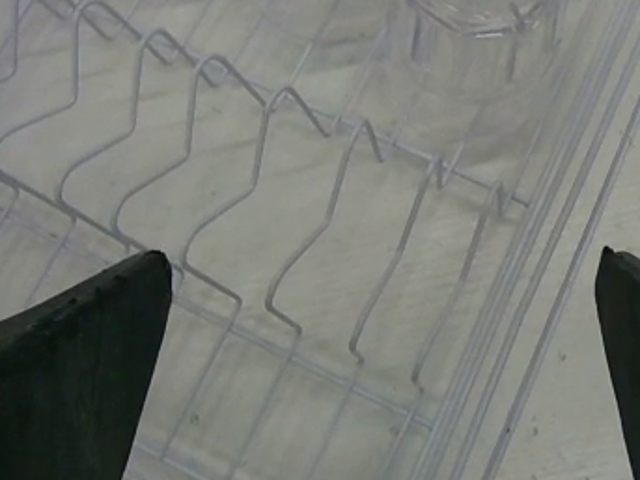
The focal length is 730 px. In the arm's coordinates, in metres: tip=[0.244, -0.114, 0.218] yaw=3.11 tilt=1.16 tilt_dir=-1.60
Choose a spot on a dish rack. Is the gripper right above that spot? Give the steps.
Dish rack: pixel (92, 112)
Where the gripper would land: (392, 371)
Offset right in the image ≈ -0.155 m
Offset up in the image ≈ 0.128 m
Image right, in the arm's axes = (cos(yaw), sin(yaw)) = (cos(3.11), sin(3.11)) = (-1.000, 0.032)
Image up, in the arm's axes = (-sin(yaw), cos(yaw)) = (-0.032, -1.000)
Move = offset right * image right + offset up * image up = -0.155 * (-1.000, 0.032) + 0.128 * (-0.032, -1.000) = (0.151, -0.133) m
New position = tip + move = (0.244, -0.114) + (0.151, -0.133) = (0.395, -0.247) m
Length of the move = sqrt(0.151^2 + (-0.133)^2) = 0.201 m
Lined up (within 0.02 m)? 0.201 >= 0.02, so no
